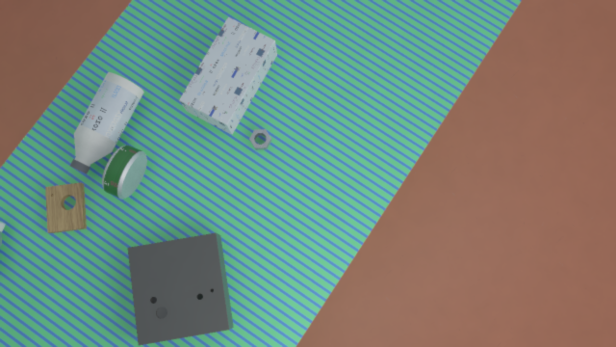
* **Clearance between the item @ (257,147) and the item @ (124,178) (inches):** 6.8
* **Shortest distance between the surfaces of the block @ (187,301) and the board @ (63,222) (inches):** 3.7
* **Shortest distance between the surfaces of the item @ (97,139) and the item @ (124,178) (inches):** 1.0
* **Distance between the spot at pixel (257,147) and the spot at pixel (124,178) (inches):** 8.7
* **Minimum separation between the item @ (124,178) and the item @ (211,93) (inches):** 4.0
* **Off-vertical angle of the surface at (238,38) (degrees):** 90
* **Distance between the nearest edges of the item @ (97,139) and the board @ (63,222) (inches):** 0.7
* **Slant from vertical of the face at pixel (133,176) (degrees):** 0
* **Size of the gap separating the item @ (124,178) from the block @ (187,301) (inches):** 3.2
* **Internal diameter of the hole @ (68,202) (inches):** 1.0
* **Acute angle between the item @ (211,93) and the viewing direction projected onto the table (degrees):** 28
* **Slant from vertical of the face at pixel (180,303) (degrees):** 90
